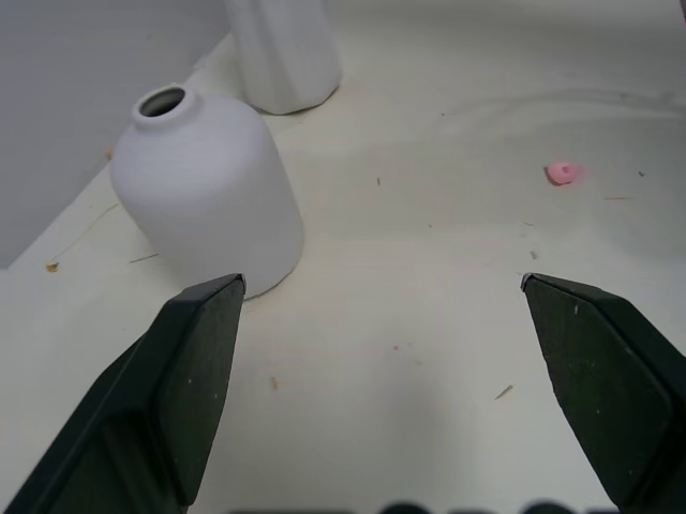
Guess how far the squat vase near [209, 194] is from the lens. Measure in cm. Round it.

17 cm

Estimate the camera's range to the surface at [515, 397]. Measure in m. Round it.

0.17 m

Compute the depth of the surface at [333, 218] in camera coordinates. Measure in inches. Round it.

10 in

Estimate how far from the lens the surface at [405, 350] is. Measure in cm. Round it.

19 cm

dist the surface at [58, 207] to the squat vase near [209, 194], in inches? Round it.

8 in

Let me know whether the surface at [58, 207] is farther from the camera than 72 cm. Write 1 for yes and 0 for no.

0

